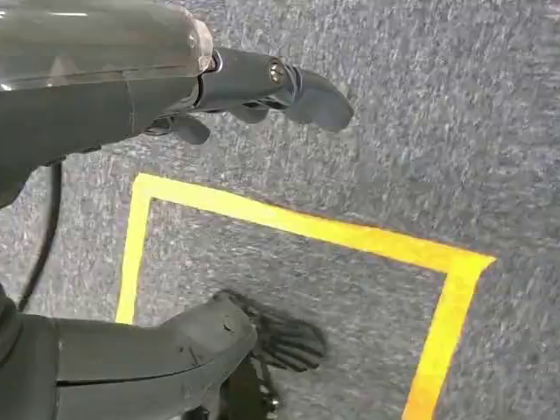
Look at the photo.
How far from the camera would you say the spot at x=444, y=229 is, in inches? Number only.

8.1

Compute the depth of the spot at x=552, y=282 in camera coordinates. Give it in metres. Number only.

0.190

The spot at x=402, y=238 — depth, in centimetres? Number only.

21.2

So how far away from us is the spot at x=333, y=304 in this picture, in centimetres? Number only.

22.9

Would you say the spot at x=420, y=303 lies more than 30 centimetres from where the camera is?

No

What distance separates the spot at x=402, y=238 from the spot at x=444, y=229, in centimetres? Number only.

2.1

